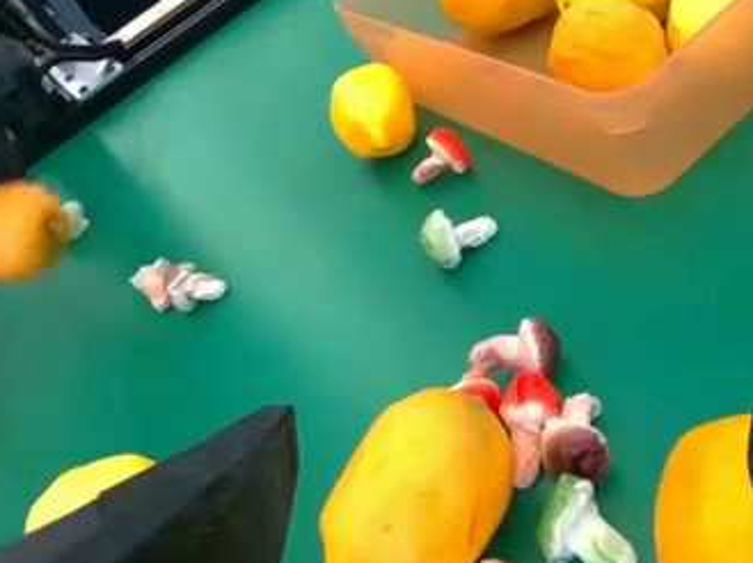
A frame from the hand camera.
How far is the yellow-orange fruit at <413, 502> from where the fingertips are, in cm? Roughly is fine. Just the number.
13

